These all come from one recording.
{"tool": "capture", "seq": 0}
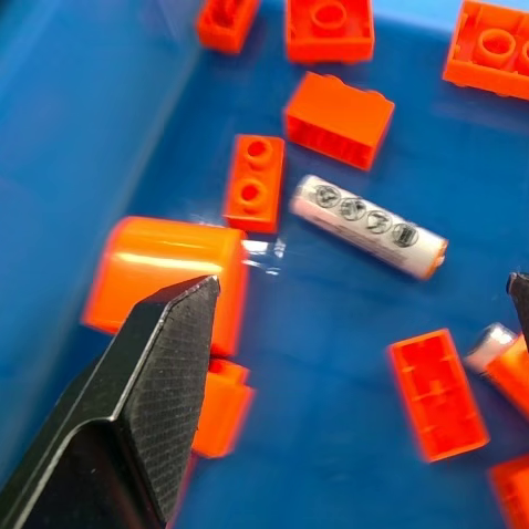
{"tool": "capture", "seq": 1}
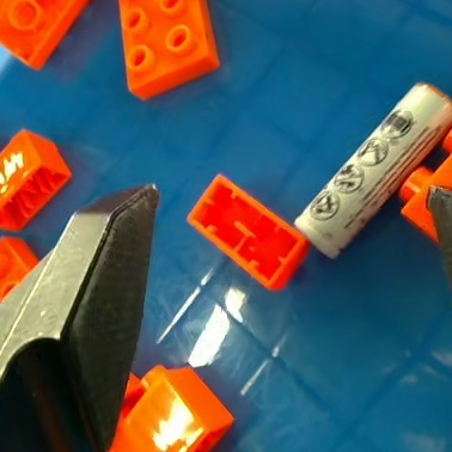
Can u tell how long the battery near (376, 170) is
5.0cm.
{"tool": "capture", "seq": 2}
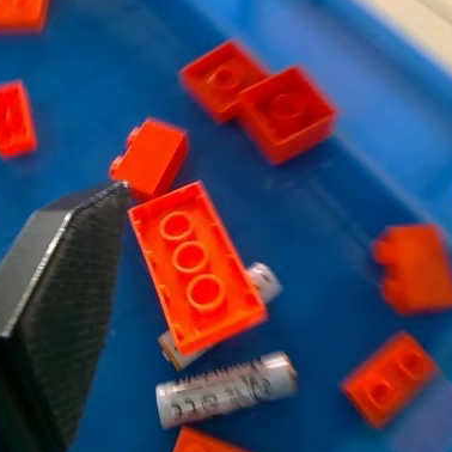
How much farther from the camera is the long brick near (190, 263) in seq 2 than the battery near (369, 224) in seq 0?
2.4cm.
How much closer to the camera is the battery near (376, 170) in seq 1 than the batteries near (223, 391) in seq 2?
3.4cm.
